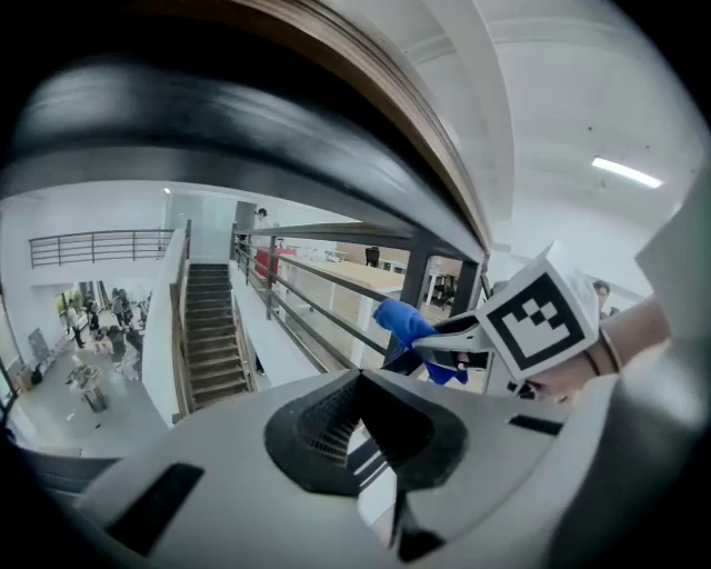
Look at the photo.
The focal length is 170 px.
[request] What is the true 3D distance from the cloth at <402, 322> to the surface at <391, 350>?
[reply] approx. 0.34 m
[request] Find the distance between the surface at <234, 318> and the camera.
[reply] approx. 3.64 m
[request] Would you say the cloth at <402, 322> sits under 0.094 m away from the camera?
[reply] no
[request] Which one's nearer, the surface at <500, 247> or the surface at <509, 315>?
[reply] the surface at <509, 315>
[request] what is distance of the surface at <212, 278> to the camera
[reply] approx. 3.91 m
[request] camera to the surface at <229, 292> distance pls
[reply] approx. 3.97 m
